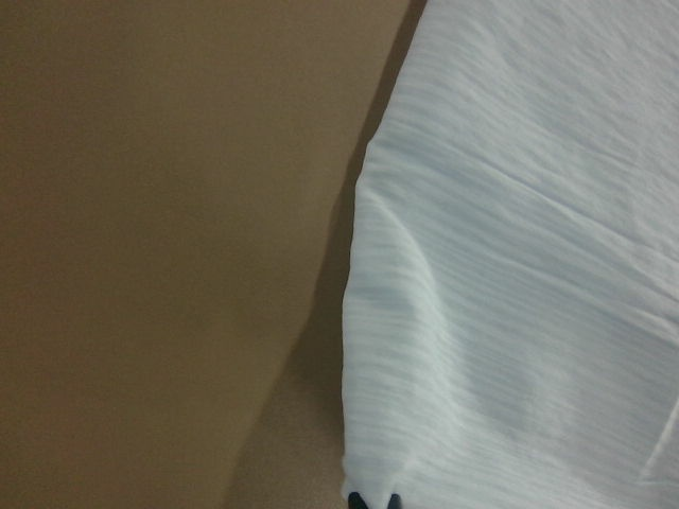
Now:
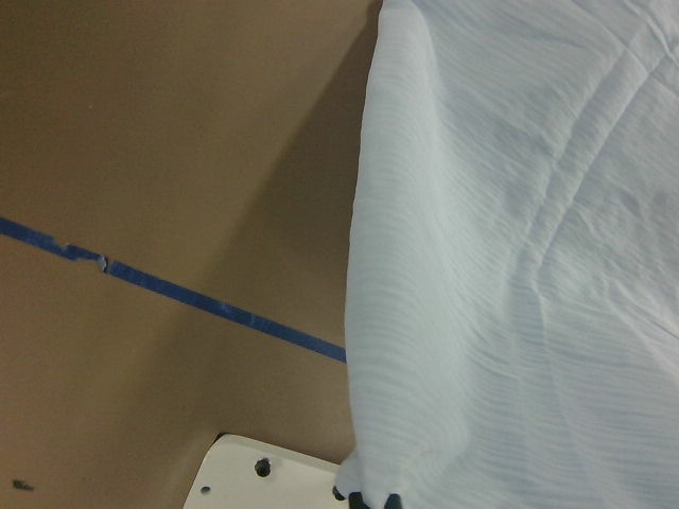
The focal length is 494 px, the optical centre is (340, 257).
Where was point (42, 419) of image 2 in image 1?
out of view
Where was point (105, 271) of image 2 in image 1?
out of view
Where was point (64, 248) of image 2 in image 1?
out of view
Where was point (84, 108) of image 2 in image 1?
out of view
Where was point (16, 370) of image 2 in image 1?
out of view
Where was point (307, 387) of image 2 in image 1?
out of view
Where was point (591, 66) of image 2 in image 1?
out of view
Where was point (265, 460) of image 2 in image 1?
out of view
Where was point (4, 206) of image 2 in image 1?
out of view
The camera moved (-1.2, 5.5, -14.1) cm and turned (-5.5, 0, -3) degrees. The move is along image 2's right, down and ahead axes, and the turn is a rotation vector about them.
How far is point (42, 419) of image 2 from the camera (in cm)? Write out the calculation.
Match in image 1: out of view, so can't triangulate
Estimated depth ~ 31.2 cm
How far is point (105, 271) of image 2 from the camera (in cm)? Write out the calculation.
Match in image 1: out of view, so can't triangulate
Estimated depth ~ 30.6 cm
